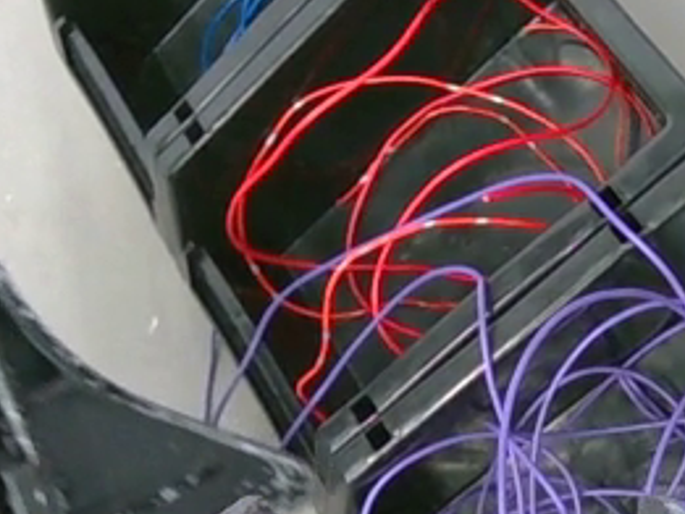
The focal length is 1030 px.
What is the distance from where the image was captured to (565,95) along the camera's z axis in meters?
0.362

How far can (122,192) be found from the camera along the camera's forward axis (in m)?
0.473

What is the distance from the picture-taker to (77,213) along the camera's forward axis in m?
0.485

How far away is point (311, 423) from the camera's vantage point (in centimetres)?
34.3

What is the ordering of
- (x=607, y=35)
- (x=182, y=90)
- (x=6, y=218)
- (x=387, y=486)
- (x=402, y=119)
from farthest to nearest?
(x=6, y=218), (x=182, y=90), (x=402, y=119), (x=387, y=486), (x=607, y=35)

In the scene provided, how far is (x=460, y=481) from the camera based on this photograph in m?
0.318

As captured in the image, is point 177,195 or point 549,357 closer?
point 549,357

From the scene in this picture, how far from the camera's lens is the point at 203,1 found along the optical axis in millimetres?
449

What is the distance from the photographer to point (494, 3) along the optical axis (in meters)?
0.355

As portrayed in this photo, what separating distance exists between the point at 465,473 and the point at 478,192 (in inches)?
4.18

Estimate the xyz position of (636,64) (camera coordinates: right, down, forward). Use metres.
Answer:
(0.077, -0.051, 0.269)

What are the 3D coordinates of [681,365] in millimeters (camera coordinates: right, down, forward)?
(107, 34, 314)

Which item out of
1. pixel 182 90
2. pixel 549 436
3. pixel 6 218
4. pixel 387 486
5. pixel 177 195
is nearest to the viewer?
pixel 387 486

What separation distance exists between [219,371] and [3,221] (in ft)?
0.496

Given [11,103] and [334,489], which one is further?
[11,103]

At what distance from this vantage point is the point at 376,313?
374 mm

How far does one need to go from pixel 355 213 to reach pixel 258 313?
5.5 centimetres

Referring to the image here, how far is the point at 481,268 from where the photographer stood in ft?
1.201

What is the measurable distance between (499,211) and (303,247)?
0.082 m

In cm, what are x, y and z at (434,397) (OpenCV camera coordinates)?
(2.5, 3.8, 27.8)

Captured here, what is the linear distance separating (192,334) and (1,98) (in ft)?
0.570

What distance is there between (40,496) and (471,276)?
0.161 meters
